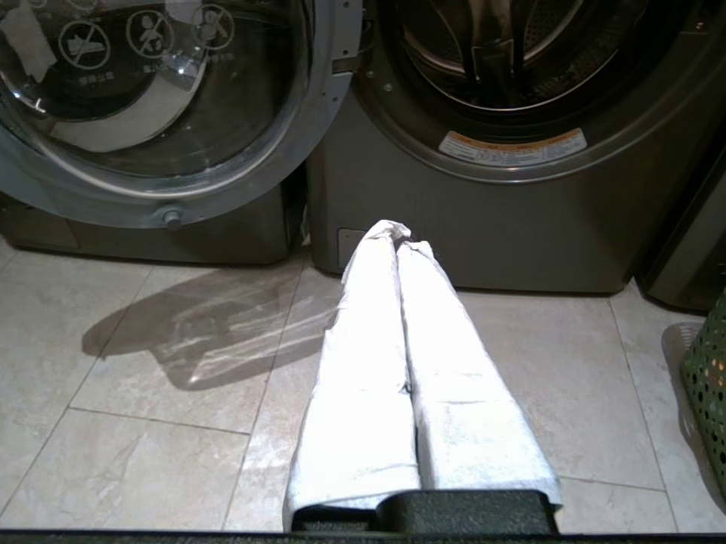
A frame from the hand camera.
**Question:** Depth estimate for the point at (515, 122), please. (Unit: metres) No need to be exact. Answer in a sentence.
**Answer:** The camera is separated from the point at (515, 122) by 0.83 m.

**Question:** Depth of the point at (50, 38) from the viewer? (Unit: metres) No need to be exact. Answer in a sentence.
**Answer:** The point at (50, 38) lies at roughly 0.52 m from the camera.

**Question:** Work out how far the point at (50, 38) is from the point at (515, 122). (Unit: metres) No need to be exact. Answer in a sentence.
**Answer:** The point at (50, 38) and the point at (515, 122) are 0.67 m apart.

**Question:** In this picture, how far from the camera is the point at (67, 444)? (Unit: metres) No need to be exact. Answer in a sentence.
**Answer:** From the viewpoint of this photo, the point at (67, 444) is 0.79 m away.

